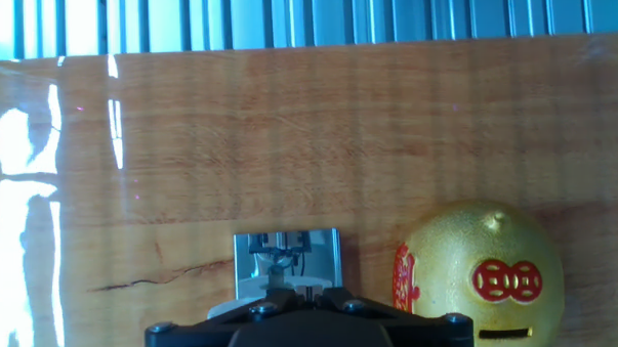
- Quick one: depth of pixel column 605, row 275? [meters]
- The depth is 0.44 m.
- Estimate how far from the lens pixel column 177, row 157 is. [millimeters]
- That's 443 mm.
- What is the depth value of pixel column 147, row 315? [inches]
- The depth is 17 in.
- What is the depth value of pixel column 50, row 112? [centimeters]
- Around 44 cm.
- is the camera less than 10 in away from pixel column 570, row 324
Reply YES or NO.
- NO
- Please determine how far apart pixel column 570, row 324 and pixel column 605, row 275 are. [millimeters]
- About 59 mm.
